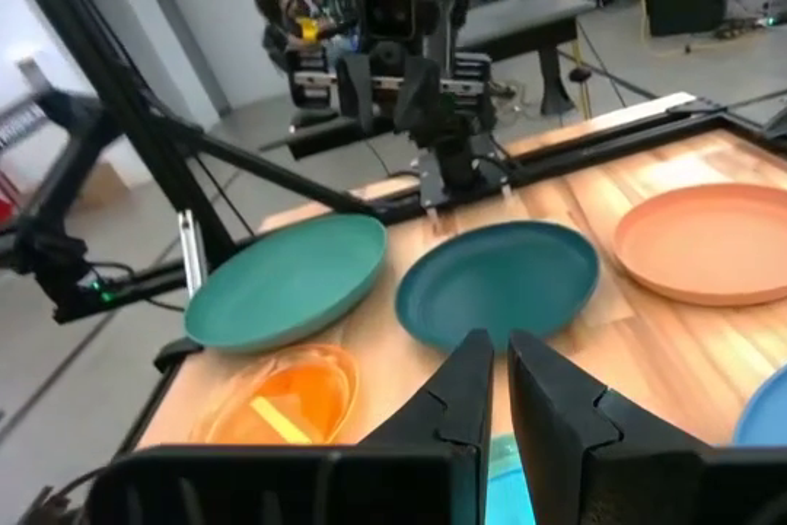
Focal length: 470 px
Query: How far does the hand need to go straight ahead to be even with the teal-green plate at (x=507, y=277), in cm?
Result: 35.6 cm
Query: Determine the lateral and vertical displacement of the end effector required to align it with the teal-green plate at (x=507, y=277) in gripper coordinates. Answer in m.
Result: Right 0.036 m, then down 0.128 m
